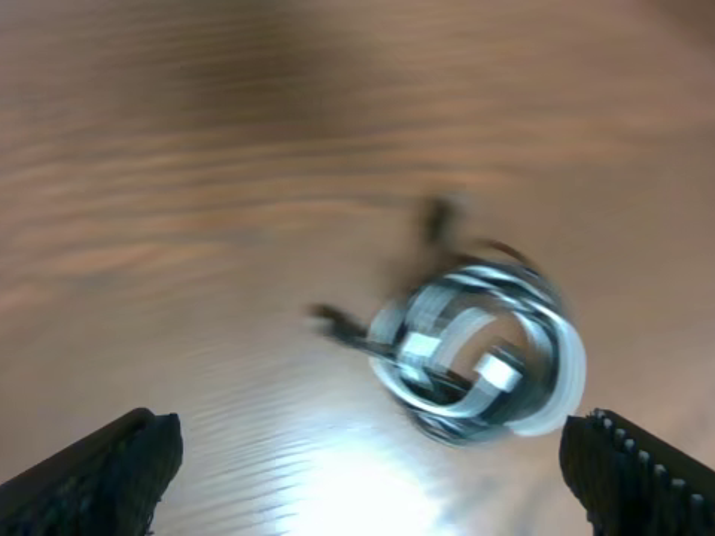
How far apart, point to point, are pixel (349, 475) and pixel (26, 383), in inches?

Around 7.2 inches, point to point.

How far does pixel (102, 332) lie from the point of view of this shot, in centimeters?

26.7 centimeters or so.

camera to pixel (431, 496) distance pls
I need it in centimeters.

Close to 29.3 centimeters.

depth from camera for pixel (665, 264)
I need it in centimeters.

Roughly 32.4 centimeters from the viewpoint.

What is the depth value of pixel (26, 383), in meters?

I'd estimate 0.260 meters.

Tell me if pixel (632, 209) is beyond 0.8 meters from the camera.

no

